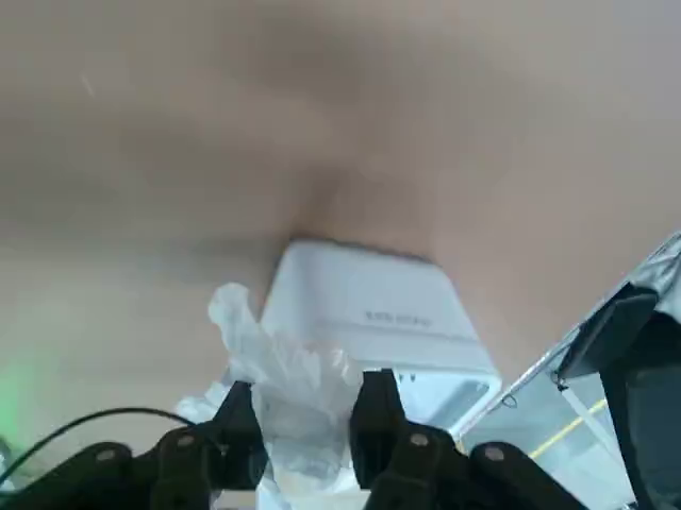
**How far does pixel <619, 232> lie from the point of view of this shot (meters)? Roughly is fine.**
0.36

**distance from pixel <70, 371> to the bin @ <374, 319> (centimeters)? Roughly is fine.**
30

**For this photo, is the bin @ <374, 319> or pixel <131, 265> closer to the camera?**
bin @ <374, 319>

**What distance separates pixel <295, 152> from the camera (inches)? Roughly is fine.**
10

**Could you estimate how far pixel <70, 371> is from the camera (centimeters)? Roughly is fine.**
37

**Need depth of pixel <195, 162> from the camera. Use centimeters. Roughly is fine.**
26

